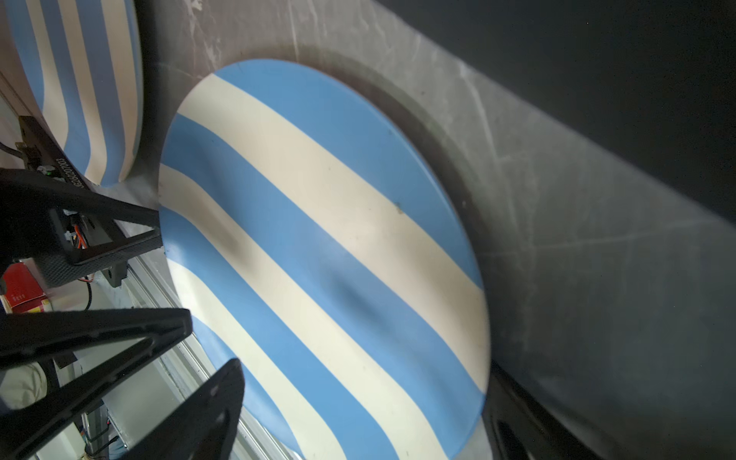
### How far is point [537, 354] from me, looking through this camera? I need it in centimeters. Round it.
around 9 cm

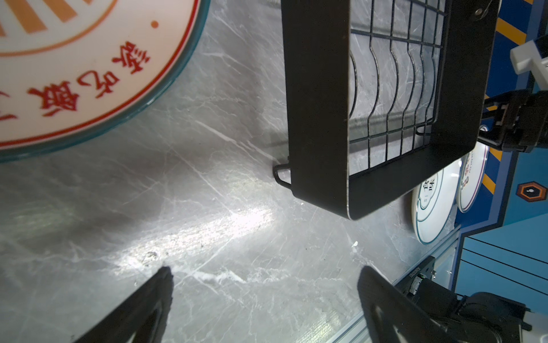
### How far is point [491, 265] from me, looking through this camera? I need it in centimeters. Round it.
around 53 cm

